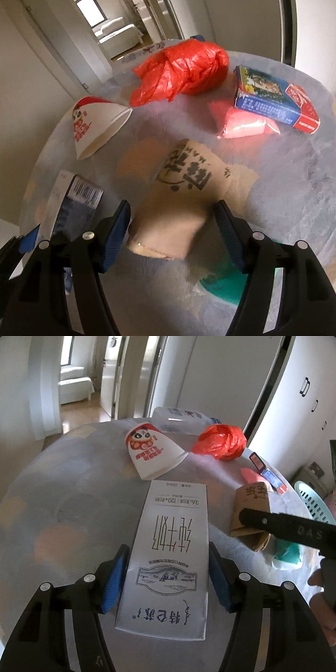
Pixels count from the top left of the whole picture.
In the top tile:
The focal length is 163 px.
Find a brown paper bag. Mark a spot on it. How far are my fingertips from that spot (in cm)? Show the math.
Where the fingertips would meet: pixel (175, 208), depth ≈ 12.9 cm
Brown paper bag: pixel (183, 198), depth ≈ 10.3 cm
Forward = object depth - fingertip depth = 10.3 - 12.9 = -2.6 cm
Right of the fingertips ≈ 0.4 cm
Down from the fingertips ≈ -1.4 cm
Distance = √(forward² + right² + down²) = √((-2.6)² + 0.4² + (-1.4)²) = 3.0 cm
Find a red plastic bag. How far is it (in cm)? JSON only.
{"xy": [185, 70], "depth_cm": 14.8}
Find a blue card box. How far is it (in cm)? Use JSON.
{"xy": [272, 102], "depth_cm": 10.8}
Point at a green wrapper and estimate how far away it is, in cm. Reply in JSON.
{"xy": [221, 284], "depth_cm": 8.4}
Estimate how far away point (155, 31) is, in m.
1.855
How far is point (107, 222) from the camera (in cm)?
8.6
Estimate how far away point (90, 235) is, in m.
0.073
